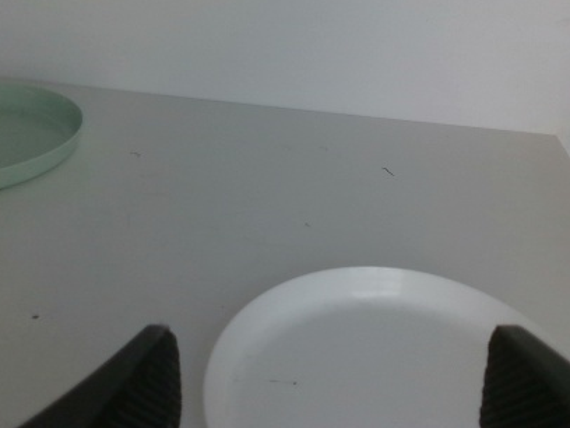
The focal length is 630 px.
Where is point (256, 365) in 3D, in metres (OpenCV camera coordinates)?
(-0.015, 0.081, 0.341)

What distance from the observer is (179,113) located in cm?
62.3

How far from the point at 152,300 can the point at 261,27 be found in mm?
335

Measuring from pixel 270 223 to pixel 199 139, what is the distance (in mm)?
149

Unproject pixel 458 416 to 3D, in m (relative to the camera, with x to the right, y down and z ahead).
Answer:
(0.088, 0.102, 0.321)

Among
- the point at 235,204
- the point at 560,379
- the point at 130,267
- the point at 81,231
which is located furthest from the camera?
the point at 235,204

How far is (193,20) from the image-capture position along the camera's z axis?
24.52 inches

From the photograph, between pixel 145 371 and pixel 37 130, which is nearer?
pixel 145 371

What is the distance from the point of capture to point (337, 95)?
64.9cm

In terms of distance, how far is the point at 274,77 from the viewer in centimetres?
64.5

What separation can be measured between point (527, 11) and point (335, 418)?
0.444 m

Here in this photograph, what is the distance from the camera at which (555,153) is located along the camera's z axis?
2.000 ft

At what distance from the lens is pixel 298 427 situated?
30.9 centimetres

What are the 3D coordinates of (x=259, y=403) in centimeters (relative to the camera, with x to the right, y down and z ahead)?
(-1.3, 9.4, 31.9)

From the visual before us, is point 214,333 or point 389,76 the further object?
point 389,76

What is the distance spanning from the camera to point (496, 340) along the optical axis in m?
0.111

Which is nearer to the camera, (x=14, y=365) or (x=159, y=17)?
(x=14, y=365)

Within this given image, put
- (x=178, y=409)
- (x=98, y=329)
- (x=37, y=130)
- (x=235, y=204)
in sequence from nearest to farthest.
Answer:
1. (x=178, y=409)
2. (x=98, y=329)
3. (x=235, y=204)
4. (x=37, y=130)

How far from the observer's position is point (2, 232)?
435 millimetres

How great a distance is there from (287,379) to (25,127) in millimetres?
369

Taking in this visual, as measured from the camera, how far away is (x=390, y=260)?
17.23 inches

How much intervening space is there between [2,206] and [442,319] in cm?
31.7

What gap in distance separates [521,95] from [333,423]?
1.449 feet
